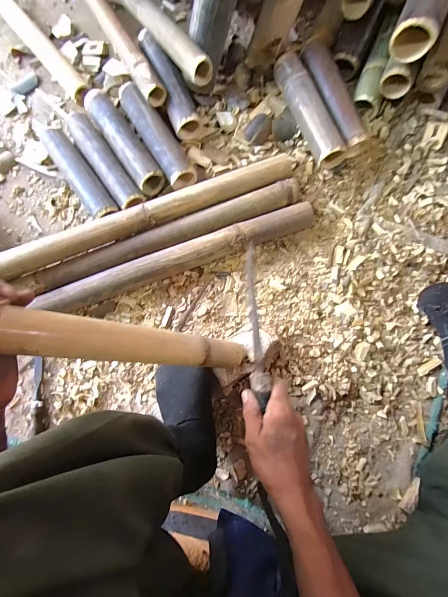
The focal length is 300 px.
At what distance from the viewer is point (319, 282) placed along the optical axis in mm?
609

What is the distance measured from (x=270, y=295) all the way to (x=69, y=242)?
0.40 metres

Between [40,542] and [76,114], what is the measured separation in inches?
30.75

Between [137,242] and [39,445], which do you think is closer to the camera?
[39,445]

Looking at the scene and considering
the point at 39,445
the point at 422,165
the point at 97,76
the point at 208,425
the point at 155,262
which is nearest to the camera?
the point at 39,445

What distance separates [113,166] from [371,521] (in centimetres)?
84.1

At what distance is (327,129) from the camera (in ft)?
1.94

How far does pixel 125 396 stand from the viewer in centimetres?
57.4

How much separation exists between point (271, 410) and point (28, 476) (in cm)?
27.6

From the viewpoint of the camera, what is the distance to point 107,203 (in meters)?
0.60

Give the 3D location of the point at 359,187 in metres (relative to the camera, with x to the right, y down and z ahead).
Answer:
(0.284, -0.232, 0.645)

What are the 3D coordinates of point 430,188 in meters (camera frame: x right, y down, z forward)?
(0.422, -0.224, 0.636)

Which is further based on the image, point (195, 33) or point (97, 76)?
point (97, 76)

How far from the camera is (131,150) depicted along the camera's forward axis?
60.5 cm

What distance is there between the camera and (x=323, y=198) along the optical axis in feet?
2.11

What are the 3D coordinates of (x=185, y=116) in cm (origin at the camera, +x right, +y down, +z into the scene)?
(-8.0, -36.7, 61.1)

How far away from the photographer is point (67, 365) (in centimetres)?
58.7

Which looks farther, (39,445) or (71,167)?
(71,167)

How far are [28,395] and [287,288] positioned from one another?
565 millimetres

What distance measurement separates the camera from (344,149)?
590 millimetres

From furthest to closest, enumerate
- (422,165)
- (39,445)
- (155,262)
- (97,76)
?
1. (97,76)
2. (422,165)
3. (155,262)
4. (39,445)

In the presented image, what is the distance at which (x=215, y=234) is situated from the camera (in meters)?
0.58

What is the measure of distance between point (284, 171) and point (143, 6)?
44.4cm
